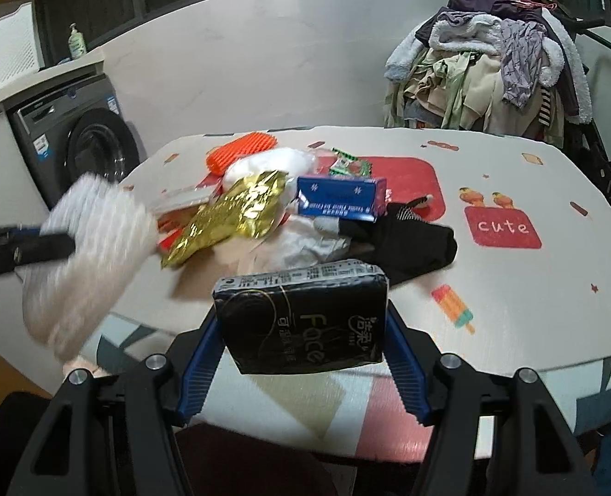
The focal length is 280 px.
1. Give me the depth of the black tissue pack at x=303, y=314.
99 millimetres
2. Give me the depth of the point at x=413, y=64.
816 millimetres
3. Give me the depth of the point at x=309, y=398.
184 millimetres
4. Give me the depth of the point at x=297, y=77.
1051 millimetres
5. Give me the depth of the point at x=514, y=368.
160 millimetres
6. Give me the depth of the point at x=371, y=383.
184 millimetres
